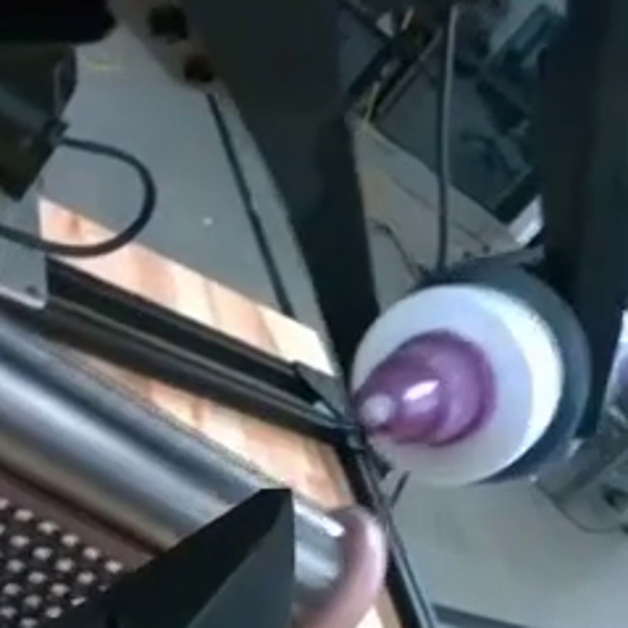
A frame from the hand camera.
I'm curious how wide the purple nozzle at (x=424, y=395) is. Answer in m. 0.017 m.
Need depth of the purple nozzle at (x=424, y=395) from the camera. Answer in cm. 10.6 cm.
